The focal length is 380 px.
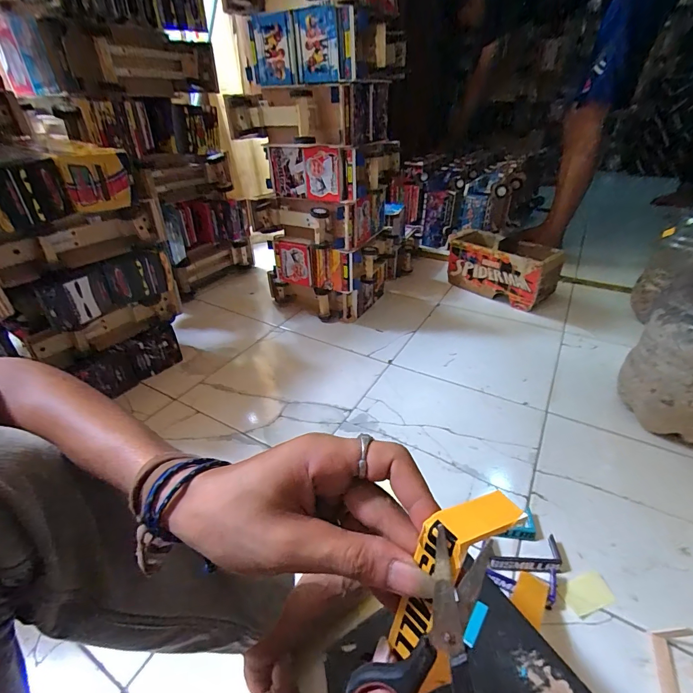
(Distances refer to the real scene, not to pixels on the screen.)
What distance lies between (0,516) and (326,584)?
15.76 inches

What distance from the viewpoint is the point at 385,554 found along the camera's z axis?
0.584ft

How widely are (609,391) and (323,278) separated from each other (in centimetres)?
78.6

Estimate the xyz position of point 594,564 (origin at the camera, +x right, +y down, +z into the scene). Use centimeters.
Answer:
(38.3, 33.7, 58.2)

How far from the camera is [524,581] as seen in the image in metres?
0.562

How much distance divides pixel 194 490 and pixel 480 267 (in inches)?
49.21

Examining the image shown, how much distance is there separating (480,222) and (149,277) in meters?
1.182

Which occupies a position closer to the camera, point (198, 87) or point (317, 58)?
point (317, 58)

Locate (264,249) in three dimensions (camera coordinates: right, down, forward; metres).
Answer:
(-0.412, -0.485, 1.878)

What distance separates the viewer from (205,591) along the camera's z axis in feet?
1.166

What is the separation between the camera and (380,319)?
1.209 meters

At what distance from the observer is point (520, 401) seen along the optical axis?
2.908 feet

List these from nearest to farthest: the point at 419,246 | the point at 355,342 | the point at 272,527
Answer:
the point at 272,527 < the point at 355,342 < the point at 419,246

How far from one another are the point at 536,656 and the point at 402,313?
0.948m

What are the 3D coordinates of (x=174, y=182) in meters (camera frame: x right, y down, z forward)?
(-0.540, -0.514, 1.180)

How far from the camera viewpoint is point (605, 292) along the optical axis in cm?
127.2

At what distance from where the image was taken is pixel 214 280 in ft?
4.488

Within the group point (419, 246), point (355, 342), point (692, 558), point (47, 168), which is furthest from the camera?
point (419, 246)

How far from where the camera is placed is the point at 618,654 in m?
0.491

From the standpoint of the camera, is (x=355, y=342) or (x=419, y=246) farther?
(x=419, y=246)

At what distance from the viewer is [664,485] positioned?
2.253 ft

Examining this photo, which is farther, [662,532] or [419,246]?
[419,246]

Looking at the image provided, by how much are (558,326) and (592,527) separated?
661mm
